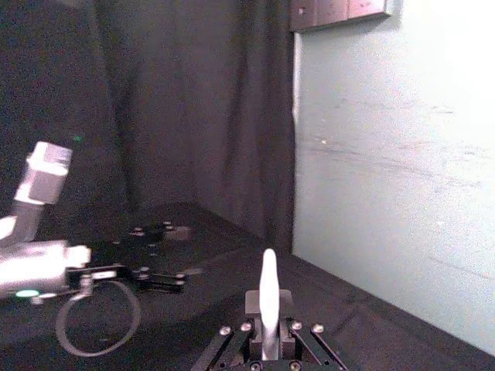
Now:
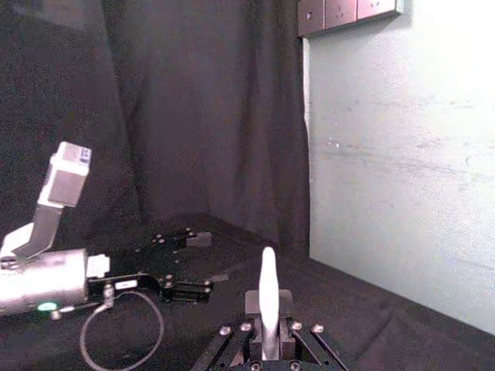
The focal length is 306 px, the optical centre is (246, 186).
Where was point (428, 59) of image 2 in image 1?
[413, 62]
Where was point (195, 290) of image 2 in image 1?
[169, 282]
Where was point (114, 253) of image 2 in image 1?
[94, 244]
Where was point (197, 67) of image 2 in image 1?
[188, 58]
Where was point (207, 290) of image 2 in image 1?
[181, 282]
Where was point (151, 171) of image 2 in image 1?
[139, 160]
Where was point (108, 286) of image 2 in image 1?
[86, 276]
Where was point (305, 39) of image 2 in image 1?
[297, 34]
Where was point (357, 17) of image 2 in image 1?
[348, 16]
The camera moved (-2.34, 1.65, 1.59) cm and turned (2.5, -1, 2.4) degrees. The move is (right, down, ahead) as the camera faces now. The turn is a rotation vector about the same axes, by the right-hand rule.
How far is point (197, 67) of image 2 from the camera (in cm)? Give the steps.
Match in image 1: (188, 58)
Lens distortion: small
Corrected for the turn = (188, 58) rotated by (-2.5, 1, -2.4) degrees = (190, 76)
Parallax in y = 76 − 67 = 9 px, too small to triangulate
Depth ≈ 77.4 cm
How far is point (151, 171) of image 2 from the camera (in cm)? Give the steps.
Match in image 1: (139, 160)
Lens distortion: small
Corrected for the turn = (139, 160) rotated by (-2.5, 1, -2.4) degrees = (145, 178)
Parallax in y = 178 − 171 = 7 px, too small to triangulate
Depth ≈ 79.4 cm
